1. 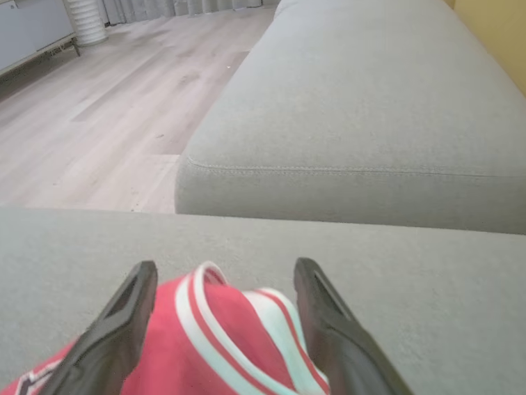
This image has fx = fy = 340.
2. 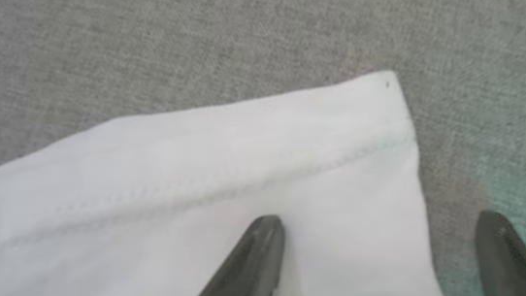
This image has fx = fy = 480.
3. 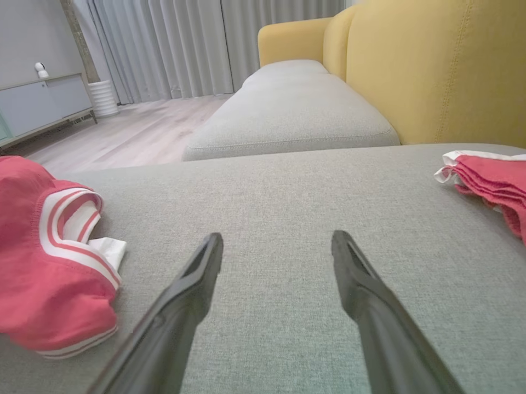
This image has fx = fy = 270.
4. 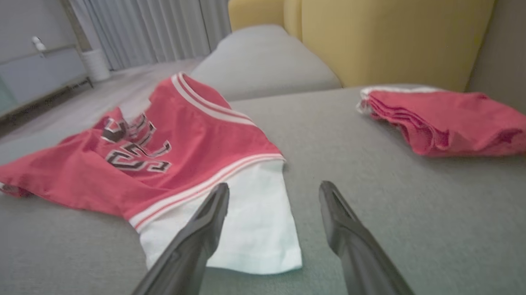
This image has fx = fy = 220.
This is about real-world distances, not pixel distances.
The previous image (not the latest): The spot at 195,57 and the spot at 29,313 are 403cm apart.
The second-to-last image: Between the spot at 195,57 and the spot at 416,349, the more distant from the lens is the spot at 195,57.
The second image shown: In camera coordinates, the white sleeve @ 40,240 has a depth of 12cm.
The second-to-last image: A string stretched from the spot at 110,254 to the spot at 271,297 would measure 16cm.
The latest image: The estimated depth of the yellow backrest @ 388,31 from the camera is 55cm.
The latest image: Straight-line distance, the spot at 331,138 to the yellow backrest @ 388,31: 43cm.
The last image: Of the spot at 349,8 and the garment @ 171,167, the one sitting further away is the spot at 349,8.
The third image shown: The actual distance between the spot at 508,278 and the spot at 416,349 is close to 20cm.
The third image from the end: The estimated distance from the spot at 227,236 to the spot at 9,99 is 7cm.
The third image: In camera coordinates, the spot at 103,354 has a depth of 18cm.
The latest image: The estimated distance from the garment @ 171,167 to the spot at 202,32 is 386cm.
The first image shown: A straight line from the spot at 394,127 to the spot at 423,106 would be 8cm long.
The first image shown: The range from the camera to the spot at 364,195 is 50cm.
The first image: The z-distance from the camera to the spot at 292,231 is 34cm.
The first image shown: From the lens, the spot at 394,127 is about 53cm away.
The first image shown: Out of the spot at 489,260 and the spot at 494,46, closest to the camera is the spot at 489,260.
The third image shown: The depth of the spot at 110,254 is 25cm.
